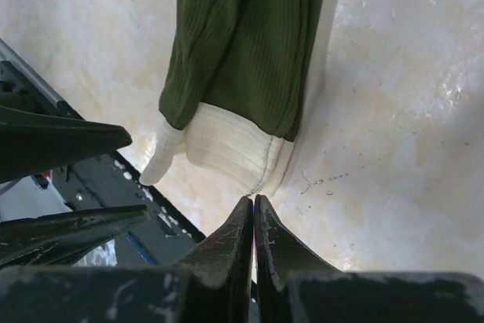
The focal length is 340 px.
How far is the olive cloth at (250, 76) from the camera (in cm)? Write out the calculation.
Real size ≈ 6.9 cm
Endpoints: (170, 63), (303, 85)
Apparent size = √((303 − 170)² + (85 − 63)²) = 135 px
Distance = focal length × real size / apparent size = 340 × 6.9 / 135 = 17.4 cm
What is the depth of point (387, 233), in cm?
16.5
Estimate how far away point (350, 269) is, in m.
0.18
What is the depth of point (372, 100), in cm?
15.6
